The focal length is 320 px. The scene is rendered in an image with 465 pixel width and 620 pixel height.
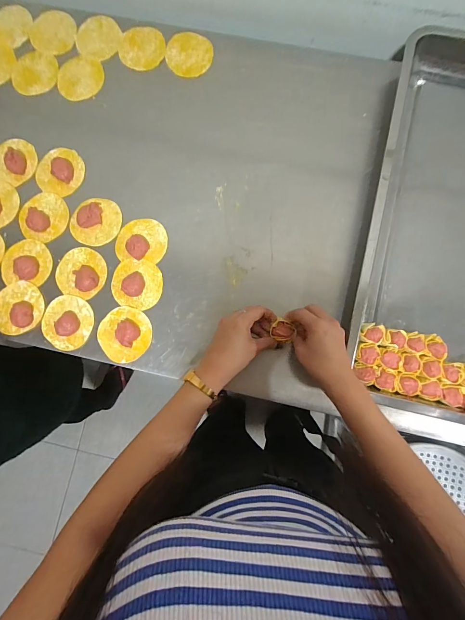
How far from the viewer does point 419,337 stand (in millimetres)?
462

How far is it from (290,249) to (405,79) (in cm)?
31.1

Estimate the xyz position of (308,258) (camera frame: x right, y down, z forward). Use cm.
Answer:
(12.1, -8.2, 50.9)

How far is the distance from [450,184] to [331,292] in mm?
281

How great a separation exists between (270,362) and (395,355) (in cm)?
17.8

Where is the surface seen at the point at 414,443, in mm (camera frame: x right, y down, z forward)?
(450, 329, 792)

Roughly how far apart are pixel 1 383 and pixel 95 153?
43.9 centimetres

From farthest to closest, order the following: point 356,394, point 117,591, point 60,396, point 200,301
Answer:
point 60,396, point 200,301, point 356,394, point 117,591

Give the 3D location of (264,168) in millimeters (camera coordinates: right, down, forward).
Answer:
(54, -241, 545)

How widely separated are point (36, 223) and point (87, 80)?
0.900 ft

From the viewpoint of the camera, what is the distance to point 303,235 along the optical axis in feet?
1.694

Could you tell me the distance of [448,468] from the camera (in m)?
0.785

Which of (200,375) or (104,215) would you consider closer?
(200,375)

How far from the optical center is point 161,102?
0.556 metres

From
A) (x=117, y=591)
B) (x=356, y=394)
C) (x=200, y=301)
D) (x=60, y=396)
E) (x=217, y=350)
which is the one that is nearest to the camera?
(x=117, y=591)

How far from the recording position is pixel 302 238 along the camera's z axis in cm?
51.6

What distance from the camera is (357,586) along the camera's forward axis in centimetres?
17.0

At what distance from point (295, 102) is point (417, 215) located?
28.1 centimetres

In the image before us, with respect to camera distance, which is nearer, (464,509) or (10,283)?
(10,283)

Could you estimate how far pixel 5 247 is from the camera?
1.721 ft

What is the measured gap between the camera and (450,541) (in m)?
0.290

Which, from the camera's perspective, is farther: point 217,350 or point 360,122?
point 360,122

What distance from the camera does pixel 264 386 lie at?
489 mm
